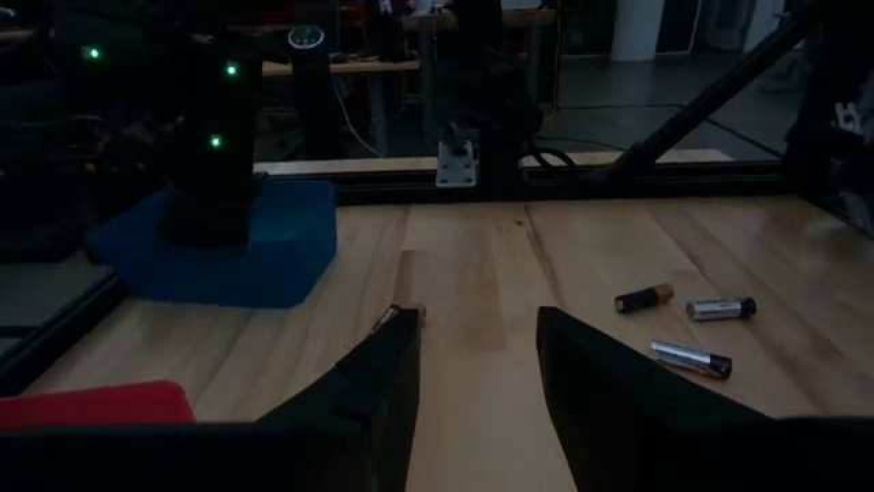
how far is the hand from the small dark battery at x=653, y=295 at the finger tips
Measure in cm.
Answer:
about 29.7 cm
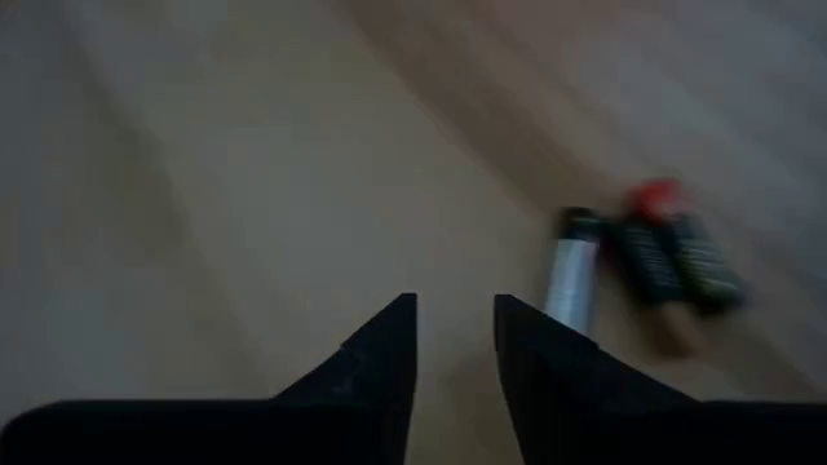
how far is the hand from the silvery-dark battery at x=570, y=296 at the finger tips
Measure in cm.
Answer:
about 5.1 cm
